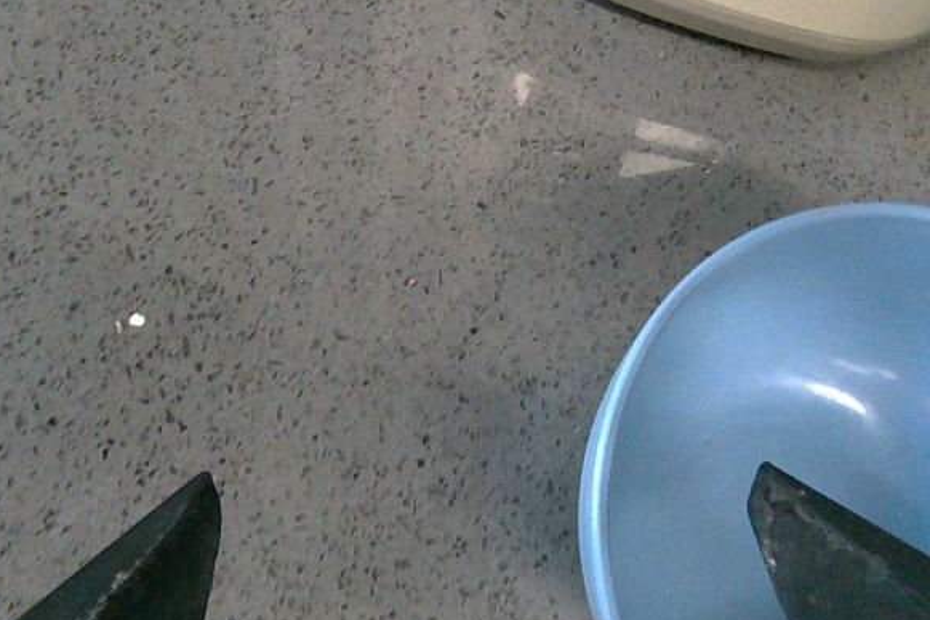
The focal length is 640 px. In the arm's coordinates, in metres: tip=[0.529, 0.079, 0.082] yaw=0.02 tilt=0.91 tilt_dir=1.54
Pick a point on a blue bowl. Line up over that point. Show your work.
Blue bowl: at (786, 354)
Going straight down, the gripper lands at: (429, 536)
Gap right in the image ≈ 0.090 m
Gap up in the image ≈ 0.044 m
Image right, in the arm's axes = (cos(yaw), sin(yaw)) = (cos(0.02), sin(0.02)) = (1.000, 0.020)
Image up, in the arm's axes = (-sin(yaw), cos(yaw)) = (-0.020, 1.000)
Move = gap right × image right + gap up × image up = 0.090 × (1.000, 0.020) + 0.044 × (-0.020, 1.000) = (0.089, 0.046) m
New position = tip + move = (0.529, 0.079) + (0.089, 0.046) = (0.618, 0.125) m
Distance to move = √(0.089² + 0.046²) = 0.100 m
Lined up before the move (within 0.02 m)? 0.100 ≥ 0.02, so no
